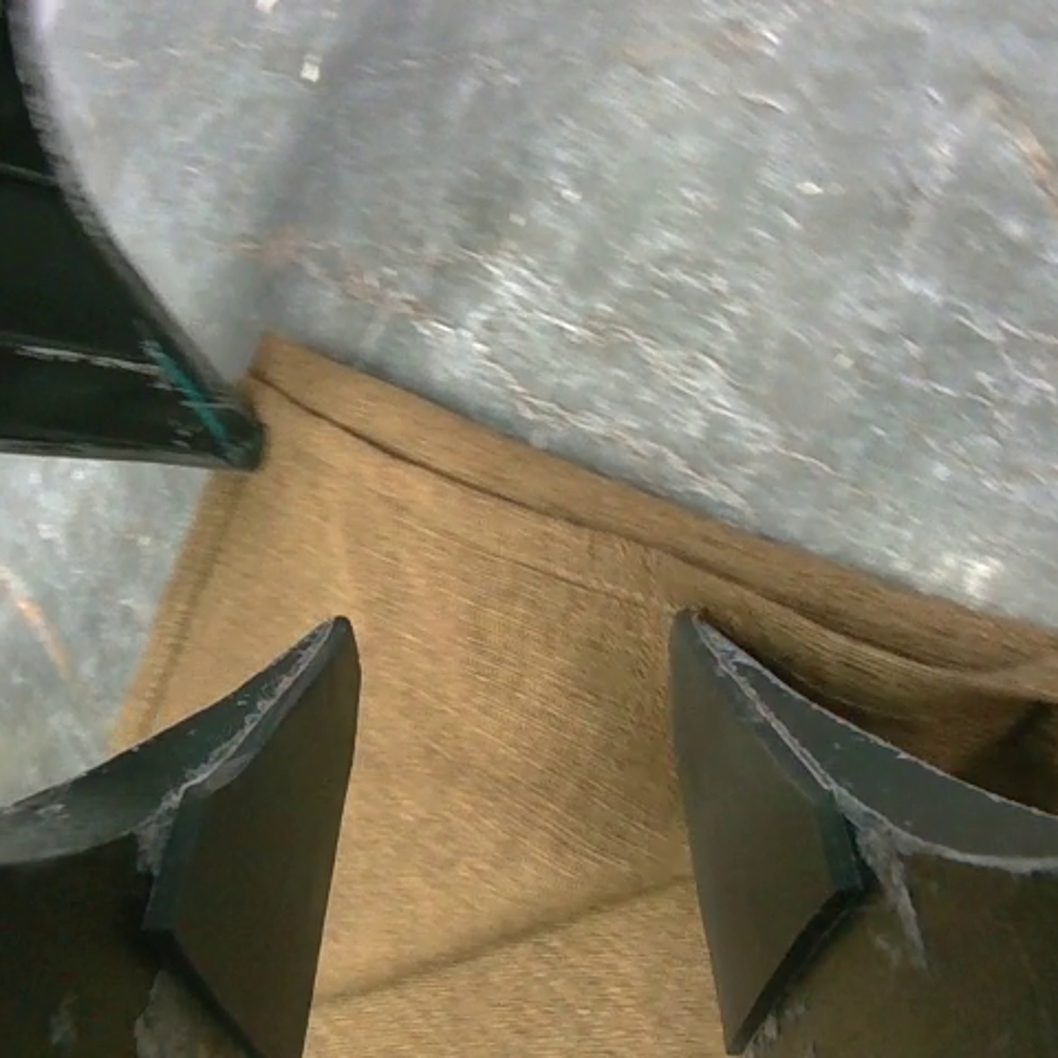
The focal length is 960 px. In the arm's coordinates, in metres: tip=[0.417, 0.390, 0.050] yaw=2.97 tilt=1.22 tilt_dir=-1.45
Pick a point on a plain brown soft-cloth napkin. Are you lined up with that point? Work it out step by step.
Plain brown soft-cloth napkin: at (510, 574)
Going straight down, the gripper lands at: (638, 658)
Offset right in the image ≈ -0.031 m
Offset up in the image ≈ 0.019 m
Image right, in the arm's axes = (cos(yaw), sin(yaw)) = (cos(2.97), sin(2.97)) = (-0.985, 0.171)
Image up, in the arm's axes = (-sin(yaw), cos(yaw)) = (-0.171, -0.985)
Move = offset right × image right + offset up × image up = -0.031 × (-0.985, 0.171) + 0.019 × (-0.171, -0.985) = (0.027, -0.024) m
New position = tip + move = (0.417, 0.390) + (0.027, -0.024) = (0.444, 0.366) m
Distance to move = √(0.027² + (-0.024)²) = 0.036 m
Lined up (within 0.02 m)? 0.036 ≥ 0.02, so no
